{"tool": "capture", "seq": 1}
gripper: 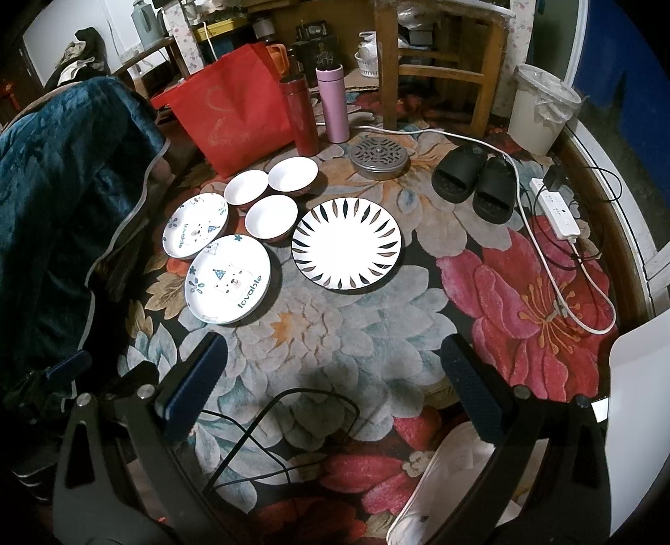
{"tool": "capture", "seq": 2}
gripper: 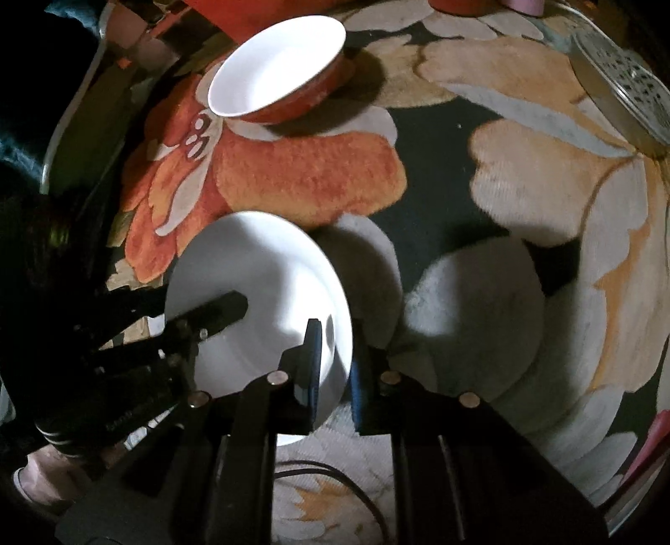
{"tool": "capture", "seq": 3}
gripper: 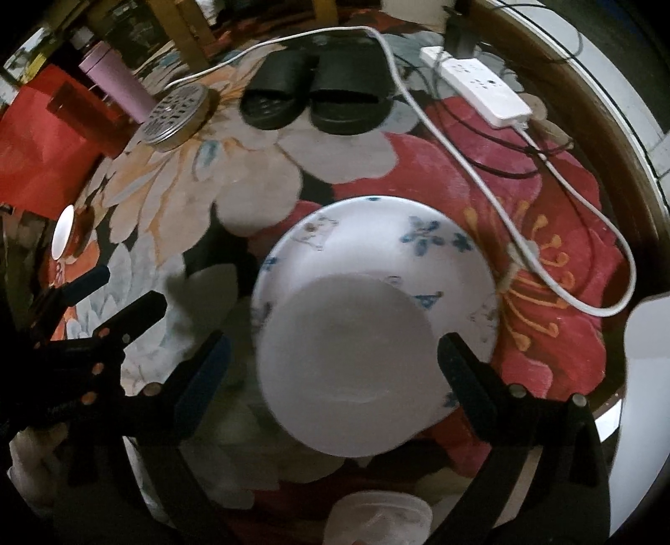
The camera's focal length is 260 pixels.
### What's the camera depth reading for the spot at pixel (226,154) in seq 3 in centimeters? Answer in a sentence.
The image puts the spot at pixel (226,154) in seq 3 at a depth of 30.1 centimeters.

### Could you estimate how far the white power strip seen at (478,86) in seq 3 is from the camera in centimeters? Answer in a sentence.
Measured from the camera, the white power strip seen at (478,86) in seq 3 is 24.8 centimeters away.

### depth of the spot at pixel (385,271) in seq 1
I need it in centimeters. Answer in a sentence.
The spot at pixel (385,271) in seq 1 lies at roughly 43.2 centimeters from the camera.

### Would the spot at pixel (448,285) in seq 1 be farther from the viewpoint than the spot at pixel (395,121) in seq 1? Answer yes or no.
No

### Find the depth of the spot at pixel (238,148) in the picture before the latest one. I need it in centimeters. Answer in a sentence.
From where the picture was taken, the spot at pixel (238,148) in the picture before the latest one is about 19.2 centimeters away.

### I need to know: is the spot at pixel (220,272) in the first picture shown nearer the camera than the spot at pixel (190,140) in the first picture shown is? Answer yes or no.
Yes

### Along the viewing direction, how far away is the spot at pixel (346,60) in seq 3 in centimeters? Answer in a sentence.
From where the picture was taken, the spot at pixel (346,60) in seq 3 is about 25.1 centimeters away.

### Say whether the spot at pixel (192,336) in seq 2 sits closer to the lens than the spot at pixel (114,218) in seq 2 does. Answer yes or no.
Yes

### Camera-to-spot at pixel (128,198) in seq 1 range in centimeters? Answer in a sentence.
From the lens, the spot at pixel (128,198) in seq 1 is about 41.8 centimeters away.

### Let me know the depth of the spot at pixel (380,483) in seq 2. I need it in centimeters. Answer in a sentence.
From where the picture was taken, the spot at pixel (380,483) in seq 2 is about 12.3 centimeters away.

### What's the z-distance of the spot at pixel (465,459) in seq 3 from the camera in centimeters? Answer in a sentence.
The spot at pixel (465,459) in seq 3 lies at roughly 18.1 centimeters from the camera.

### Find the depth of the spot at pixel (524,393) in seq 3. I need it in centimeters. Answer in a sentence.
From where the picture was taken, the spot at pixel (524,393) in seq 3 is about 6.2 centimeters away.

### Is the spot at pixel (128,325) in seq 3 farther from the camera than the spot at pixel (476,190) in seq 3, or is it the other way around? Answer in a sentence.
Between the spot at pixel (128,325) in seq 3 and the spot at pixel (476,190) in seq 3, the one lying at greater depth is the spot at pixel (476,190) in seq 3.

